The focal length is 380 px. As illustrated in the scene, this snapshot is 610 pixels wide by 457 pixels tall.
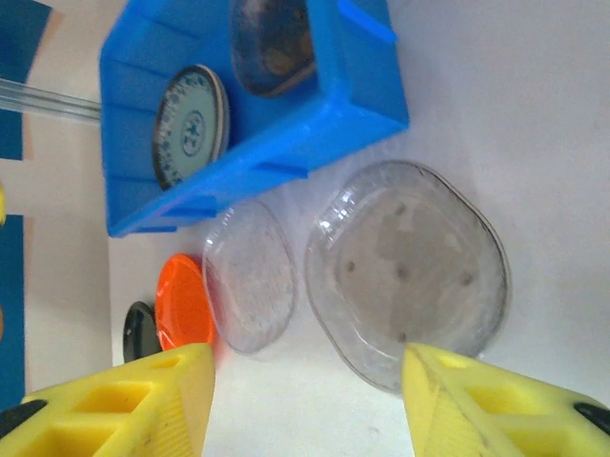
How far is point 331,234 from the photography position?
308mm

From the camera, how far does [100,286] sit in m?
0.771

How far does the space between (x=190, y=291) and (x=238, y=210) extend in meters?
0.143

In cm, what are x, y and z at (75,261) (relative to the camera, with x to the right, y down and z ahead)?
(-45.8, 6.6, 74.9)

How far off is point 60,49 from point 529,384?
0.791 metres

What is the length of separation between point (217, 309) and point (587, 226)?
0.348 m

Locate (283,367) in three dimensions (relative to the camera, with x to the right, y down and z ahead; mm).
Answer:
(-18, 131, 353)

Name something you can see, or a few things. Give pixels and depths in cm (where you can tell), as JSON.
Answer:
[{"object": "black plate", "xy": [141, 328], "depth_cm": 57.5}, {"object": "worktop", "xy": [496, 114], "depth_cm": 22.0}, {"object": "larger clear plate", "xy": [405, 271]}, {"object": "small clear plate", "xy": [250, 276]}, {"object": "smoky plate", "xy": [272, 43], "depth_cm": 34.4}, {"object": "orange plate", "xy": [186, 300], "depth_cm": 48.1}]

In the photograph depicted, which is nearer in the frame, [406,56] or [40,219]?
[406,56]

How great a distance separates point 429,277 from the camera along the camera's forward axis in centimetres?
24.8

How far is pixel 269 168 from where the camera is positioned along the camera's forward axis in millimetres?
281

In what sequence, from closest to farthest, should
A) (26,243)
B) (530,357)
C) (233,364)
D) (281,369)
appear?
1. (530,357)
2. (281,369)
3. (233,364)
4. (26,243)

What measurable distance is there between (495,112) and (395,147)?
0.069 m

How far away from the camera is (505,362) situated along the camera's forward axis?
0.701 feet

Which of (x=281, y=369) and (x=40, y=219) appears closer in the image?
(x=281, y=369)

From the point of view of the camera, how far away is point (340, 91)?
185mm

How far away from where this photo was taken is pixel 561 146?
0.195m

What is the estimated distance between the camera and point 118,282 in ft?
2.258
